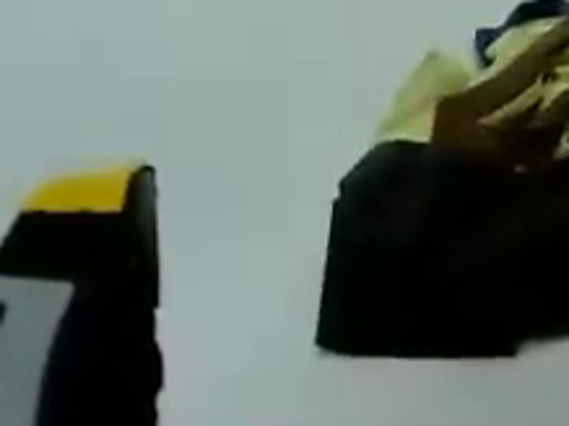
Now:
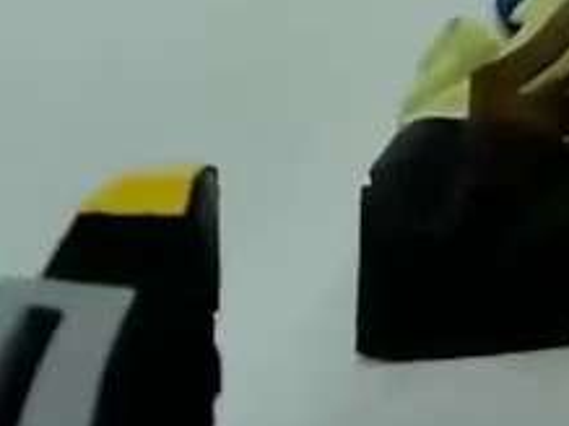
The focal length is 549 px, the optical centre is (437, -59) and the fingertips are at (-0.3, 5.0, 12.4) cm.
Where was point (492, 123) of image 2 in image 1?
[452, 149]
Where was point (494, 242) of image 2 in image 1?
[448, 256]
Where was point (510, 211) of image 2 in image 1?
[464, 229]
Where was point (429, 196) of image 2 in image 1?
[392, 211]
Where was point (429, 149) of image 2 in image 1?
[394, 168]
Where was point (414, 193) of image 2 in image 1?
[378, 208]
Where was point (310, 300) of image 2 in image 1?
[277, 299]
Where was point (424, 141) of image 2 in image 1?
[391, 161]
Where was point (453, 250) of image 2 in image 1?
[410, 260]
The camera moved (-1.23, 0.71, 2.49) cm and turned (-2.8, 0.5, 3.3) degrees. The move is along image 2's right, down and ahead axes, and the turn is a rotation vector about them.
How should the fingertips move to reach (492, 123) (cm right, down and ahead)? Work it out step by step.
Same point in image 1: (452, 149)
Lens distortion: small
With the camera's turn undone = (452, 149) rotated by (2.8, -0.5, -3.3) degrees = (458, 118)
Disparity in x = 458 - 492 = -34 px
Pixels from centre = 458 - 437 = 21 px
Depth = (focal length * move right - pixels from centre * move ahead) / disparity = (549 * (-1.23) - 21 * 2.49) / (-34) = (-675.27 - 52.29) / (-34) = -727.56 / (-34) = 21.4 cm
Right of the camera: about 2.2 cm
Down from the camera: about 7.4 cm
From the fingertips = (right, down, depth) - fingertips = (2.2, 7.4, 21.4) - (-0.3, 5.0, 12.4) = (2.5, 2.4, 9.0) cm
If I closed now, would that point be between the fingertips? no
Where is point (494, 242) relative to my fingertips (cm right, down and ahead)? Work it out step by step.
Same point in image 1: (448, 256)
Lens distortion: too large to triangulate
Depth: about 19.1 cm
Right of the camera: about 2.2 cm
Down from the camera: about 11.8 cm
From the fingertips = (right, down, depth) - fingertips = (2.2, 11.8, 19.1) - (-0.3, 5.0, 12.4) = (2.5, 6.8, 6.7) cm
If I closed now, would that point be between the fingertips? no
